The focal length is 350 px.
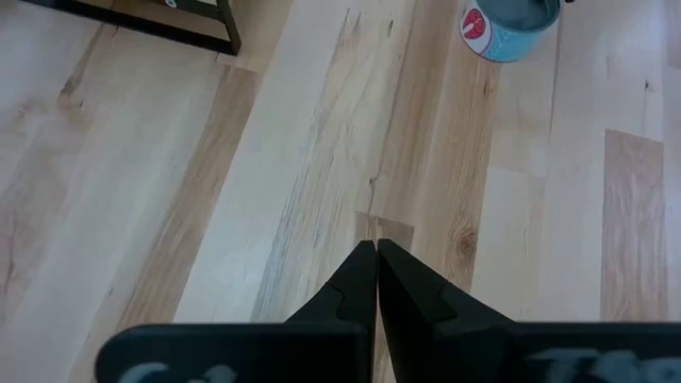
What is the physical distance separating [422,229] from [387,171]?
0.152 feet

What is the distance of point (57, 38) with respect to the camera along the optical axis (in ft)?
0.828

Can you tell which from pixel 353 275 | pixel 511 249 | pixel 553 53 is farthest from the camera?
pixel 553 53

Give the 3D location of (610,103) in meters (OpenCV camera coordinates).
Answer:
(0.212, -0.073, 0.272)

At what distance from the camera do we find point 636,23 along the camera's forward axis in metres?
0.297

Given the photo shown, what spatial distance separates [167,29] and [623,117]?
361 millimetres

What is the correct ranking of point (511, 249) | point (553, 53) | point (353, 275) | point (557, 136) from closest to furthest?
point (353, 275), point (511, 249), point (557, 136), point (553, 53)

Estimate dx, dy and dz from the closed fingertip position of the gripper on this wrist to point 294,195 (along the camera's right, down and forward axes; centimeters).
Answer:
(-4.4, -1.9, 12.3)

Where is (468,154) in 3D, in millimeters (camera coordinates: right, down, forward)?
(91, -29, 250)

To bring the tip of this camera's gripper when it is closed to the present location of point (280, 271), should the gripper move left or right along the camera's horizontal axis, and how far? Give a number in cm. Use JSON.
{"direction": "left", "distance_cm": 5.0}

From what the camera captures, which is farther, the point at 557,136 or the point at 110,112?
the point at 557,136

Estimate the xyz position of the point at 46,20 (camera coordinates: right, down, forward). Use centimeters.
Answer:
(-22.3, -13.0, 25.6)

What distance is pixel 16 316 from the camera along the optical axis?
200 mm

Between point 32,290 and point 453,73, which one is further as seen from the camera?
point 453,73

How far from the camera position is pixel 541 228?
23.8cm

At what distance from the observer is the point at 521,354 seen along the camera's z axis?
36 millimetres

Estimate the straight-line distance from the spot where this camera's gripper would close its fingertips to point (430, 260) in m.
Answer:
0.128

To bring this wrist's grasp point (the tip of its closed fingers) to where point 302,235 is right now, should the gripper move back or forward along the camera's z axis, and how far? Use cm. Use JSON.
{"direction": "forward", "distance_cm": 11.6}

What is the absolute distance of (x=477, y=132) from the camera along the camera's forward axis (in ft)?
0.840

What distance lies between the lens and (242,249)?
220 millimetres

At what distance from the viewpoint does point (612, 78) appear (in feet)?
0.916

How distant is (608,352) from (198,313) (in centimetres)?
21.4

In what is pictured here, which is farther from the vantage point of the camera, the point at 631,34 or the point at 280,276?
the point at 631,34

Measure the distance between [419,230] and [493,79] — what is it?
0.454 ft

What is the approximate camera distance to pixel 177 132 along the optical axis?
239 mm

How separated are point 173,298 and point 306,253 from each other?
85 mm

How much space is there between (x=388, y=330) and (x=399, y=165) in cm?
16.7
